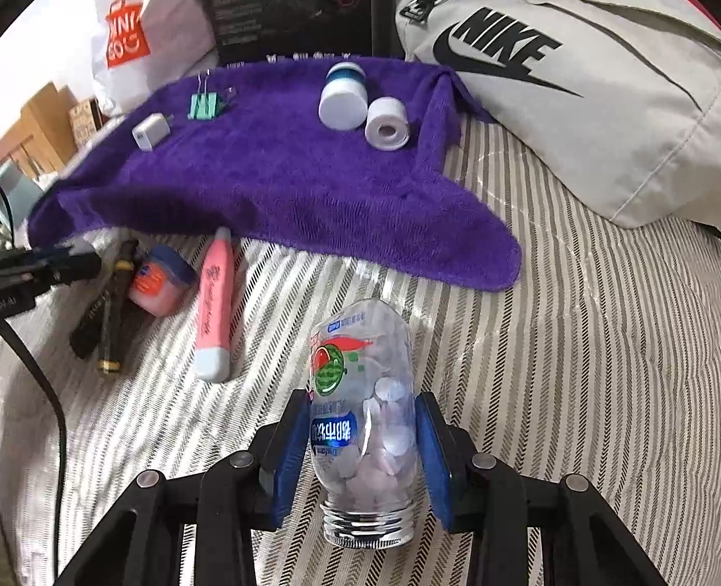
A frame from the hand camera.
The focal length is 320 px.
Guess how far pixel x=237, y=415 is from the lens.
4.9 inches
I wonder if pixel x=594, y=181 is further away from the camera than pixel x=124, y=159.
no
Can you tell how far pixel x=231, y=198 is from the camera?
5.7 inches
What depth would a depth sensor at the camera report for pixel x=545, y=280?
6.0 inches
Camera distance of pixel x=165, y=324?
5.9 inches
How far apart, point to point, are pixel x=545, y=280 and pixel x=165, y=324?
8.2 inches
